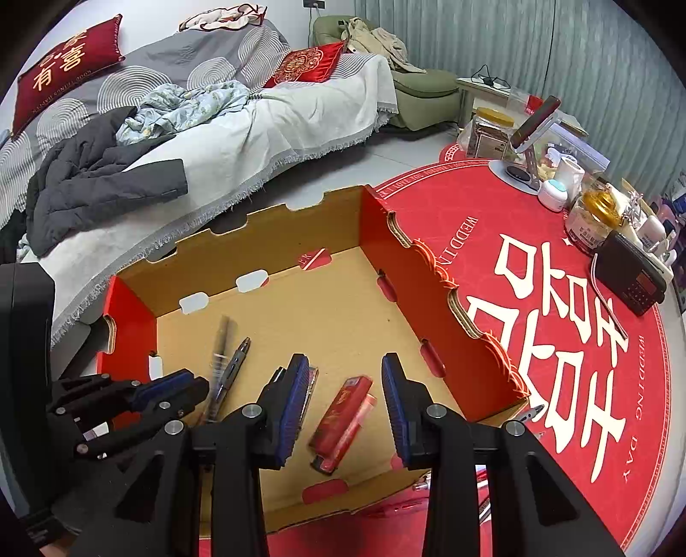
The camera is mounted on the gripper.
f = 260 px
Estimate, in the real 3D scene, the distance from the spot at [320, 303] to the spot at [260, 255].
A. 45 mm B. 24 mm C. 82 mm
C. 82 mm

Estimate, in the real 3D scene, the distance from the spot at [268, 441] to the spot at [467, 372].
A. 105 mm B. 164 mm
B. 164 mm

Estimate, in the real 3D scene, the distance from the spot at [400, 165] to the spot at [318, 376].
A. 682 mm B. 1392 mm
B. 1392 mm

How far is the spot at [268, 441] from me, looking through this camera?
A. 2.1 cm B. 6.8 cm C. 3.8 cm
B. 6.8 cm

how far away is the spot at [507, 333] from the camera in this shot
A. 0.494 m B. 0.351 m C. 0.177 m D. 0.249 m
D. 0.249 m

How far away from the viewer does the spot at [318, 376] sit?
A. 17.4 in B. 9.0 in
B. 9.0 in

